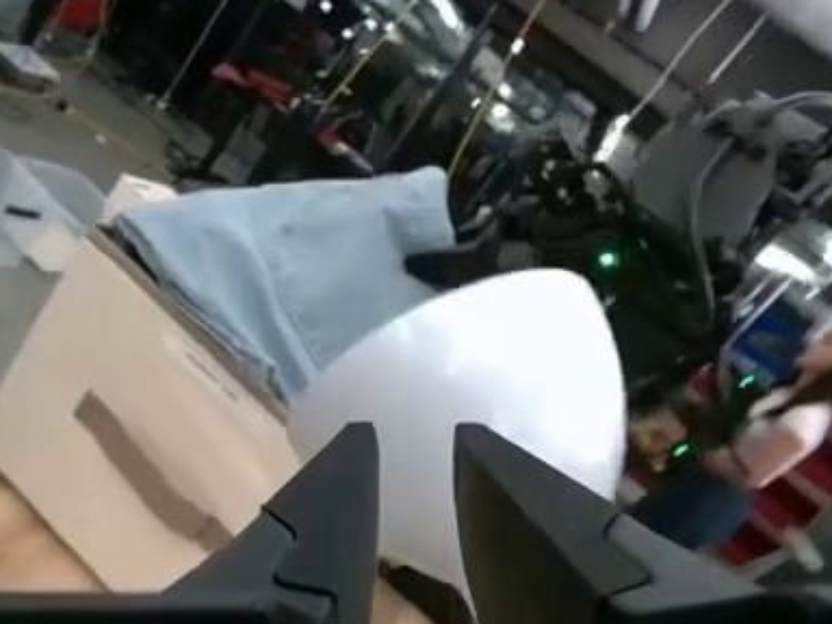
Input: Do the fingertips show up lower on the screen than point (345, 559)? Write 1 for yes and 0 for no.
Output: 0
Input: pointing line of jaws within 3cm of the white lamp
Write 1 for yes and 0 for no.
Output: 0
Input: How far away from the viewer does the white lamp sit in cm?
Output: 22.0
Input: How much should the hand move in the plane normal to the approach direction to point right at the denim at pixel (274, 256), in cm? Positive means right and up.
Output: -6.6, -7.0
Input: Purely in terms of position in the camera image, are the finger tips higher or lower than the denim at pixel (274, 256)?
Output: lower
